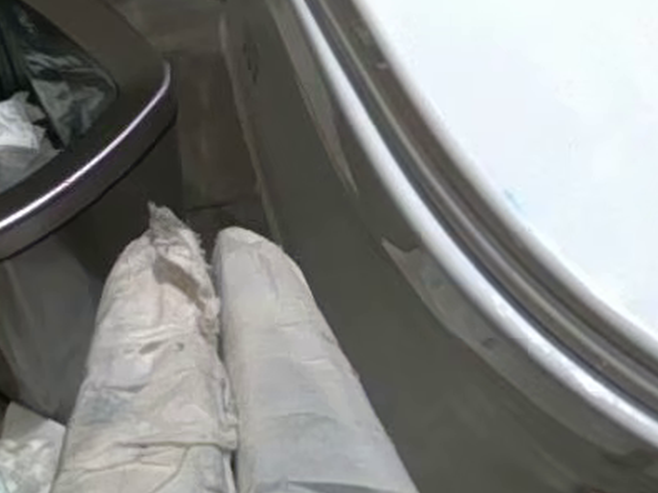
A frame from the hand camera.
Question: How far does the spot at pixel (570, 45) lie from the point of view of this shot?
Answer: The spot at pixel (570, 45) sits about 45.3 cm away.

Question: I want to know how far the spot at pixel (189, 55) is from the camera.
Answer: Looks like 104.3 cm.

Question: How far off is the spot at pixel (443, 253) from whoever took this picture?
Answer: The depth is 44.4 cm.

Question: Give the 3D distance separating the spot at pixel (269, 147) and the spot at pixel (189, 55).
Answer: Around 17.0 cm, point to point.

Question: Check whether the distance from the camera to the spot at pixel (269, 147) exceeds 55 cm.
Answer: Yes

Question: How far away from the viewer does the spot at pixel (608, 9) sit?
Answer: I'd say 46.3 cm.

